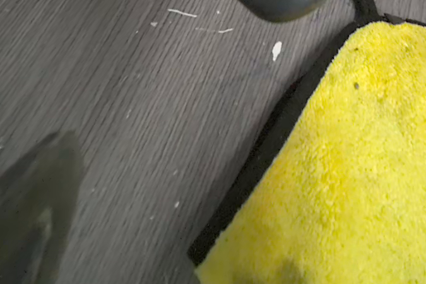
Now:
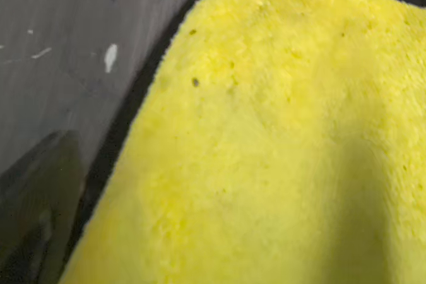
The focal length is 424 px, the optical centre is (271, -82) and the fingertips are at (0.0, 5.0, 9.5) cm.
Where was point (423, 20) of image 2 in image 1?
out of view
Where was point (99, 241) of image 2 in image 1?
[281, 174]
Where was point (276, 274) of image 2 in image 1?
[403, 242]
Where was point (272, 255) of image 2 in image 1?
[402, 227]
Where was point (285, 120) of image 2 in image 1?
[420, 135]
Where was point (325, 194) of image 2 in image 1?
out of view
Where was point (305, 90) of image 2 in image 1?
out of view
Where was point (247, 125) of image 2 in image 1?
[390, 129]
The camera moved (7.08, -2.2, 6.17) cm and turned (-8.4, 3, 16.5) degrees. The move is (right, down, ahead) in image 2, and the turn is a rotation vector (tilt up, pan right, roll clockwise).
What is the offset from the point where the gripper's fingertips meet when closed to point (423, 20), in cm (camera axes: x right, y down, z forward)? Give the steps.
In image 1: out of view, so can't triangulate
Estimated depth ≈ 15.5 cm
Right of the camera ≈ 5.5 cm
Down from the camera ≈ 3.5 cm
Offset = (right, down, depth) − fingertips = (5.5, 3.5, 15.5) − (0.0, 5.0, 9.5) = (5.5, -1.5, 6.0) cm
Would the fingertips close on that exact spot? no
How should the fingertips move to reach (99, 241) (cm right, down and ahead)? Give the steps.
In image 1: (281, 174)
Lens distortion: small
Corrected for the turn = (281, 174) rotated by (8.4, -3, -16.5) degrees = (318, 86)
Parallax in x = 318 − 99 = 219 px
Pixels from centre = 318 − 271 = 47 px
Depth = (focal length × move right − pixels from centre × move ahead) ÷ parallax = (424 × 7.08 − 47 × 6.17) ÷ 219 = (3001.92 − 289.99) ÷ 219 = 2711.93 ÷ 219 = 12.4 cm
Right of the camera ≈ -5.1 cm
Down from the camera ≈ 8.9 cm
Offset = (right, down, depth) − fingertips = (-5.1, 8.9, 12.4) − (0.0, 5.0, 9.5) = (-5.1, 3.9, 2.9) cm
Would the fingertips close on that exact spot? no
